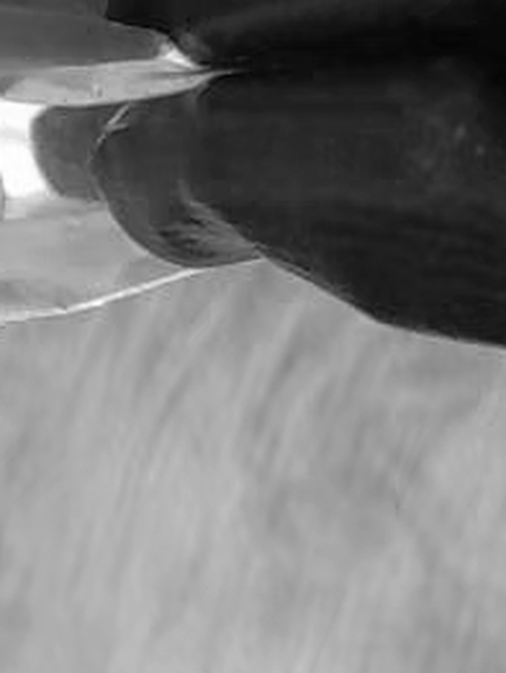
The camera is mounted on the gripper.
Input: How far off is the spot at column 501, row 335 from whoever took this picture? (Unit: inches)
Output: 2.6
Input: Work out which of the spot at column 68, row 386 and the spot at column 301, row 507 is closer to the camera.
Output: spot at column 301, row 507
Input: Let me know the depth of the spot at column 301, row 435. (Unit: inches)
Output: 24.3
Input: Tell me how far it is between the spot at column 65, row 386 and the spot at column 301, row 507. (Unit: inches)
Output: 9.6
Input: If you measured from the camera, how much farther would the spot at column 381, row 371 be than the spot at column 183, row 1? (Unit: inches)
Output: 19.8
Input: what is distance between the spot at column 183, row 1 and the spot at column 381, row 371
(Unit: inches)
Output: 20.1
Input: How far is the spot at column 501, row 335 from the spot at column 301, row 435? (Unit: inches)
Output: 21.8
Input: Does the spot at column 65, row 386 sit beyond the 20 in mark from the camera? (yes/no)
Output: Yes
